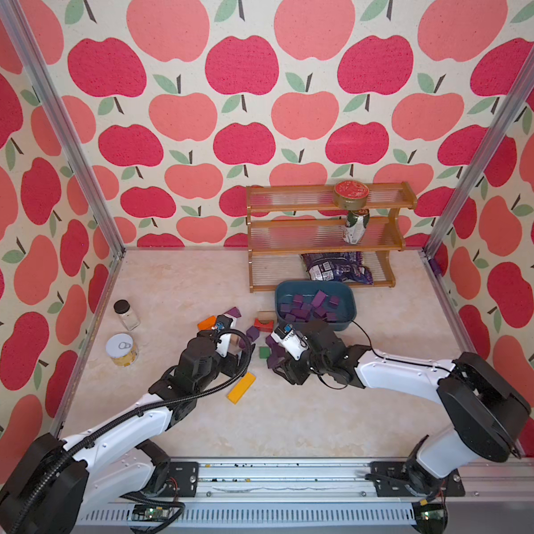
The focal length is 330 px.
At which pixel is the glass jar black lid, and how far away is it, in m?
(123, 307), 0.946 m
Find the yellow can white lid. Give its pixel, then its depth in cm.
(120, 348), 91.0 cm
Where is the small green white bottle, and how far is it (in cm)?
(356, 222), 96.3 cm
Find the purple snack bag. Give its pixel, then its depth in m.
(320, 266), 1.085 m
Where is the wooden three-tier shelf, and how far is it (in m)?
(296, 234), 1.211 m
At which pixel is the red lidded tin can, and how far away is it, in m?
(353, 195), 0.904 m
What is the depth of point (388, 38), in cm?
78.4
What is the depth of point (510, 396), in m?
0.477
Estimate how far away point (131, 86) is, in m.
0.845
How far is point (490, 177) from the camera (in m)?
0.966
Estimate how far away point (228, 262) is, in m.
1.196
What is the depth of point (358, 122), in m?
0.931
